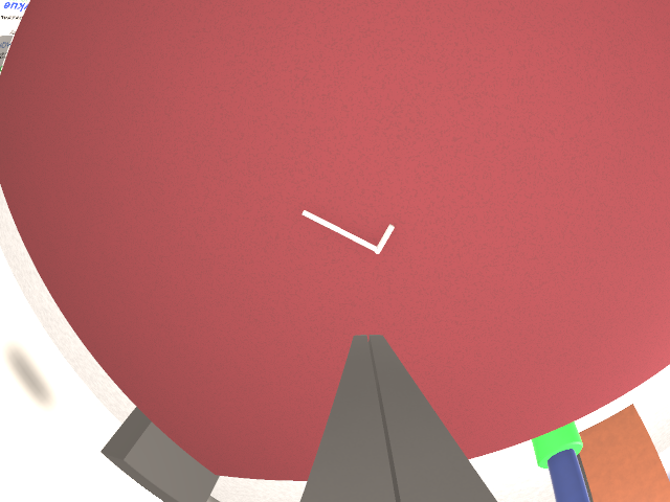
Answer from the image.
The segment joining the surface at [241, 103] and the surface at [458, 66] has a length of 18.8 cm.
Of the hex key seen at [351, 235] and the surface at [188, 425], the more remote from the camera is the surface at [188, 425].
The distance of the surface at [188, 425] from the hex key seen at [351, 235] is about 55.7 cm.
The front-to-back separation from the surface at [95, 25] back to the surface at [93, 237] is 13.1 cm.
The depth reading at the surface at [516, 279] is 25.0 cm.
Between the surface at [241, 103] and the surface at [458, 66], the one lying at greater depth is the surface at [241, 103].
